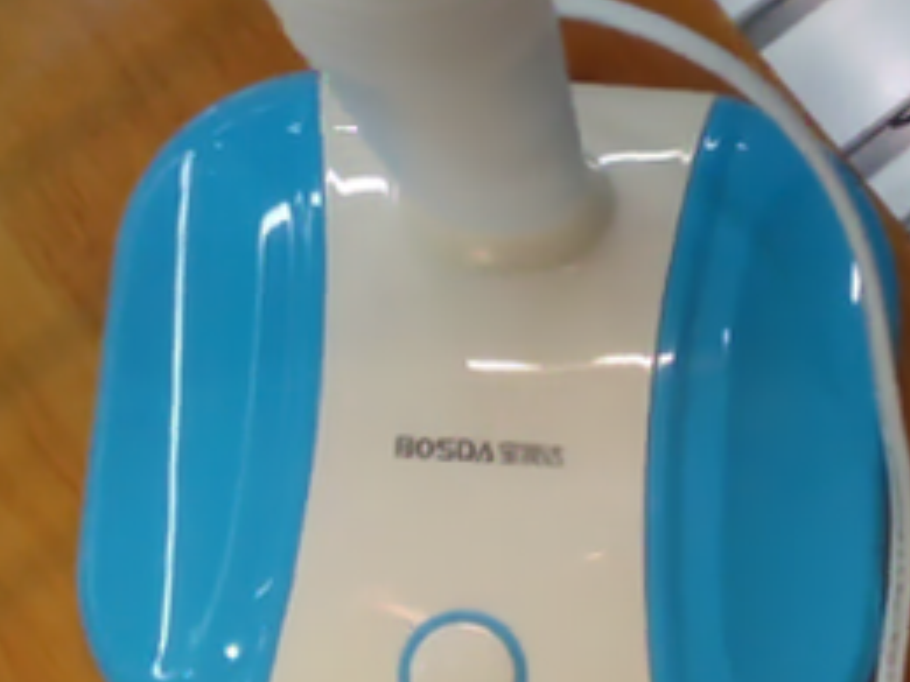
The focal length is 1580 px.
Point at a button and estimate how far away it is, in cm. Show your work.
Position in the image: (460, 659)
Edges: (400, 675), (523, 675)
Span in the image = 523 - 400 = 123 px
Real span ≈ 2.5 cm
Depth = focal length · real span / span in the image = 1580 · 2.5 / 123 = 32.1 cm
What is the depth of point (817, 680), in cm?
33.0
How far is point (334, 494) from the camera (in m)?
0.327
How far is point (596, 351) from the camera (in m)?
0.329
